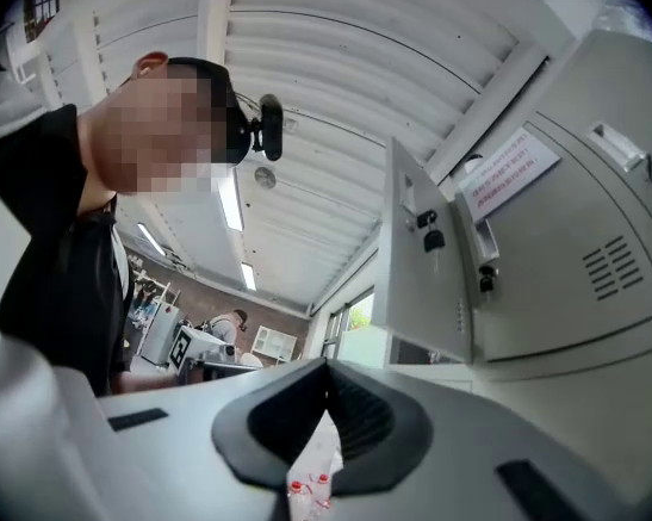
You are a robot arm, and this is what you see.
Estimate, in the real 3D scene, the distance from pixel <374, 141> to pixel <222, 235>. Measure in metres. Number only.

2.86

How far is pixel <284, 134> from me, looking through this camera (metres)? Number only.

1.40

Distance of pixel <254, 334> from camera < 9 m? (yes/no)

Yes.

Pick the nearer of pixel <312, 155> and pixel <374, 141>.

pixel <374, 141>

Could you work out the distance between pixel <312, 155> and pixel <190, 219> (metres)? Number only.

2.67

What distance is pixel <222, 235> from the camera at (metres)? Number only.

3.01

